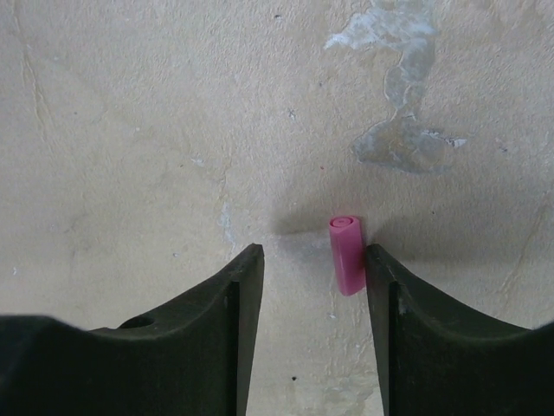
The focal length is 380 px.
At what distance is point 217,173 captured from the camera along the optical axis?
15.7cm

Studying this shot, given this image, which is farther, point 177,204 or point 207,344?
point 177,204

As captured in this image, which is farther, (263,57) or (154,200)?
(154,200)

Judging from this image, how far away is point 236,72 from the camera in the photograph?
135 mm

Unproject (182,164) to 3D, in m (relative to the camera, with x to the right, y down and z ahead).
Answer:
(-0.039, -0.018, 0.160)

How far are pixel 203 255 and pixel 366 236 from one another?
0.255 feet

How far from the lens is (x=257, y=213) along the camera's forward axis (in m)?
0.158

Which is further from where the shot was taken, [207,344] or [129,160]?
[129,160]

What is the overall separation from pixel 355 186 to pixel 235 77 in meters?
0.058

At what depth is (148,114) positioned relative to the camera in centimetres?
15.6

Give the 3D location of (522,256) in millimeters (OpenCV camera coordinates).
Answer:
(90, 18, 127)

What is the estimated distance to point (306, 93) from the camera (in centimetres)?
12.9

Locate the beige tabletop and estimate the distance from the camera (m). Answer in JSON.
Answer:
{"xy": [118, 104], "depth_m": 0.158}

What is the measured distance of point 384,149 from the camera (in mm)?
128

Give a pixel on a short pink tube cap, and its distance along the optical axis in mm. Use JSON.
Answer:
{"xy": [347, 256], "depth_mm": 145}

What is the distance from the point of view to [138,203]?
17.8 centimetres

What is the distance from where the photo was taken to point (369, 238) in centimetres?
14.5

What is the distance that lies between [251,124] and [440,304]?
0.093 meters

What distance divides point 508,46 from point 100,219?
7.26 inches
